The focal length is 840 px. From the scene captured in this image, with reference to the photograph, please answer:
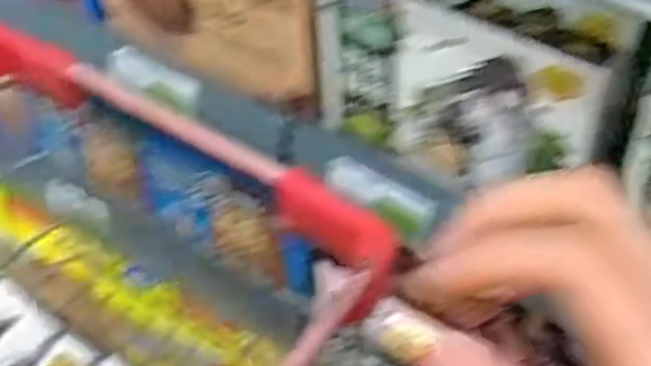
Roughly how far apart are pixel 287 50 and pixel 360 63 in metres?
0.058

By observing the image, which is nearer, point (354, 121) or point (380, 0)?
point (380, 0)

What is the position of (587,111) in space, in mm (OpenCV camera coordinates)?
(148, -40, 460)

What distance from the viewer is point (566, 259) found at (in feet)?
0.694

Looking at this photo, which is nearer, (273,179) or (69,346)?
(273,179)

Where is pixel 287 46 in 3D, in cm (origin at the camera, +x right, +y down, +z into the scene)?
(-2.4, -9.1, 56.4)

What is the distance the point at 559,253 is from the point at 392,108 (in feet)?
1.108

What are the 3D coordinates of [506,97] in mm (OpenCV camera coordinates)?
(104, -49, 476)

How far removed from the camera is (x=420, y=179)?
1.878ft

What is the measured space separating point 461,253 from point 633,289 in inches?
1.78

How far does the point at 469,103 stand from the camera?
1.643 feet

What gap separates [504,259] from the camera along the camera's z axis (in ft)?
0.718

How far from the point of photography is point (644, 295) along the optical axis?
20.5 centimetres

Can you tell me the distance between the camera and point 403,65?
0.512 m

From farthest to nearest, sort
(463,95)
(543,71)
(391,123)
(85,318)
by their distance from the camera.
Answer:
(85,318) > (391,123) > (463,95) > (543,71)

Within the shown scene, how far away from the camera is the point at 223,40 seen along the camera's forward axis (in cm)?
59.7

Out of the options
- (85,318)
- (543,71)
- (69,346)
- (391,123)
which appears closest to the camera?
(543,71)

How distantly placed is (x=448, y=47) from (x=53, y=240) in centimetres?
58.3

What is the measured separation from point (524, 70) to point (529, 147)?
0.060 meters

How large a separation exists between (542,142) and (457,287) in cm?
28.4

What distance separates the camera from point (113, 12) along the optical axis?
654 millimetres

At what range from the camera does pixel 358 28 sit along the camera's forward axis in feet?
1.708

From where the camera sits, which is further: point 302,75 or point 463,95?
point 302,75
